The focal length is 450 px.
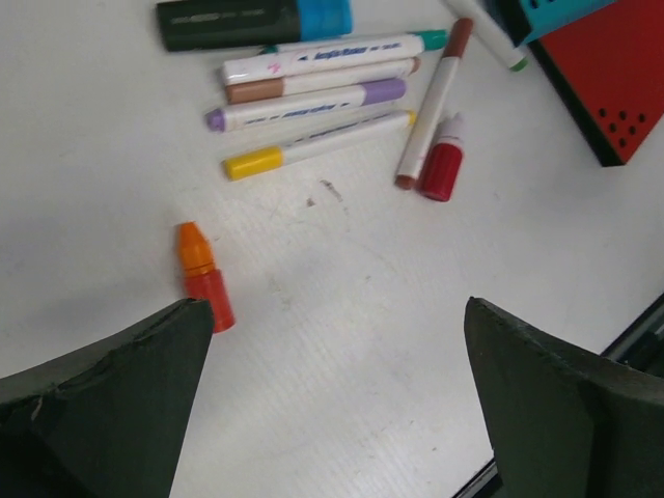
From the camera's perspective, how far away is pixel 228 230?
0.25m

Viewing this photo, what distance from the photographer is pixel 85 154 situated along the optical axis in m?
0.22

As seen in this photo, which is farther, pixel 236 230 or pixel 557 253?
pixel 557 253

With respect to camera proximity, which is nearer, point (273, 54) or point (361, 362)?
point (273, 54)

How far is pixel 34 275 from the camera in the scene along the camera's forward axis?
0.22 metres

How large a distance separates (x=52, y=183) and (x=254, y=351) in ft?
0.44

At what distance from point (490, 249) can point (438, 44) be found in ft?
0.47

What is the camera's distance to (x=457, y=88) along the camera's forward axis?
0.31 meters

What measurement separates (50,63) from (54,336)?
0.13m

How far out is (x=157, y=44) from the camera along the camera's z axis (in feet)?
0.77

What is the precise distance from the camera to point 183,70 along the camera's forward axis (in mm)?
239

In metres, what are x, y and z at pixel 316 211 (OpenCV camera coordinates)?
(-0.009, -0.023, 0.271)

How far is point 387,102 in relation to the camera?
287 millimetres

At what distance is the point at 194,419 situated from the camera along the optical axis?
0.812 ft

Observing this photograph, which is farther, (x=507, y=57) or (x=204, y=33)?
(x=507, y=57)

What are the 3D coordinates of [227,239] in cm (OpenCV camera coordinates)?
(-5.8, -0.5, 25.1)

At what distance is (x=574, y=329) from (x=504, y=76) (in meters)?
0.20

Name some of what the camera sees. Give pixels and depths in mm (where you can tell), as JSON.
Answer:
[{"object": "red bottle", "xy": [440, 170], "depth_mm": 284}, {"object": "orange bottle", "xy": [203, 278], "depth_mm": 231}, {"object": "blue cap", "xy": [324, 18]}]
